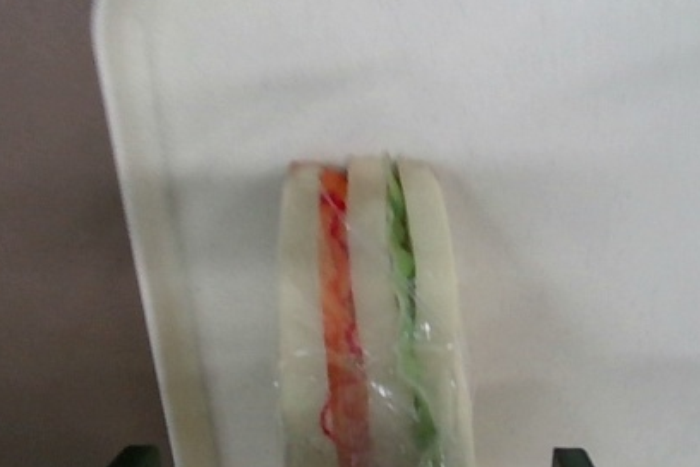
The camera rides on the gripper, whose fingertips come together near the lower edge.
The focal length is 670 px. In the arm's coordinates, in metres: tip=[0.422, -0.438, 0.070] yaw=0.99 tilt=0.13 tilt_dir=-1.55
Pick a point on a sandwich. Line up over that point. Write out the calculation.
Sandwich: at (369, 416)
Where the gripper would land: (362, 454)
Gap right in the picture ≈ 0.001 m
Gap up in the picture ≈ 0.009 m
Picture right, in the arm's axes = (cos(yaw), sin(yaw)) = (cos(0.99), sin(0.99)) = (0.549, 0.836)
Picture up, in the arm's axes = (-sin(yaw), cos(yaw)) = (-0.836, 0.549)
Move = gap right × picture right + gap up × picture up = 0.001 × (0.549, 0.836) + 0.009 × (-0.836, 0.549) = (-0.007, 0.006) m
Goal = tip + move = (0.422, -0.438) + (-0.007, 0.006) = (0.415, -0.432) m
Distance to move = √((-0.007)² + 0.006²) = 0.009 m
Lined up to begin with (within 0.02 m)? 0.009 < 0.02, so yes
